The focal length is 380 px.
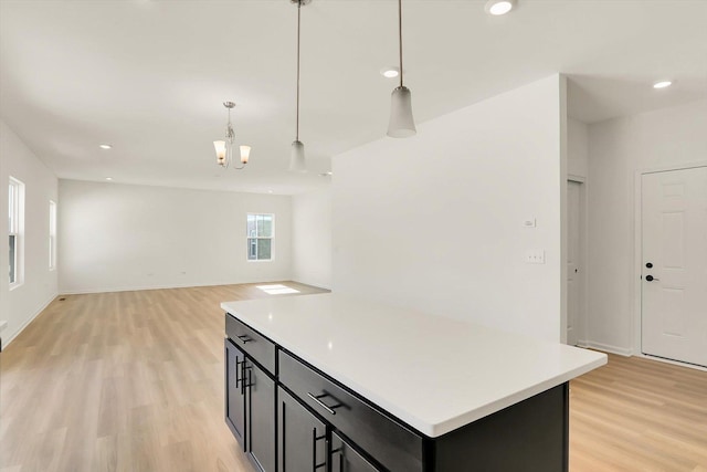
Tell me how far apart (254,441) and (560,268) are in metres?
2.56

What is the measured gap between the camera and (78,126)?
4441mm

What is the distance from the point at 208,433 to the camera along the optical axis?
2475mm

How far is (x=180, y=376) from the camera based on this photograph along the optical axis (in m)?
3.49

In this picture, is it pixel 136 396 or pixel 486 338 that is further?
pixel 136 396

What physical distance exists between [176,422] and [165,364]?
137 cm

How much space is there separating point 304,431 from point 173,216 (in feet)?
30.7

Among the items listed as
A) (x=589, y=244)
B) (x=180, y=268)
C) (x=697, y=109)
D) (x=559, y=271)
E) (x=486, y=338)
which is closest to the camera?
(x=486, y=338)

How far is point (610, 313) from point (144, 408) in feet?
15.3

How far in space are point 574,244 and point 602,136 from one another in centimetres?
126

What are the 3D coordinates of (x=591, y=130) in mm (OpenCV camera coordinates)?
(2756, -1215, 4391)

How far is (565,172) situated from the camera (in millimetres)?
3107

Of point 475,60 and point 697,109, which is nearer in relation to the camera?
point 475,60

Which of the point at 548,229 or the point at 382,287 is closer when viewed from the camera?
the point at 548,229

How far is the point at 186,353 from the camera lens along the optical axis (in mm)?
4180

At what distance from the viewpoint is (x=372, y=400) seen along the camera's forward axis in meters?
1.01

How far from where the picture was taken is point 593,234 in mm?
4367

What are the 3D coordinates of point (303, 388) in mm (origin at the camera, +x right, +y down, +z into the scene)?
(-189, 572, 1424)

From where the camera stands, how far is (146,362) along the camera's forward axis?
153 inches

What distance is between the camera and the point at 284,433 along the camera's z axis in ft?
5.22

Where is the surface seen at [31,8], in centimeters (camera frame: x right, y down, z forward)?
(-185, -131, 218)

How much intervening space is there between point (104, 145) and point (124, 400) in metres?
3.88

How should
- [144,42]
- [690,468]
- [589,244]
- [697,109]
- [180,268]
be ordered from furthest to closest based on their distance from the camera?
[180,268]
[589,244]
[697,109]
[144,42]
[690,468]
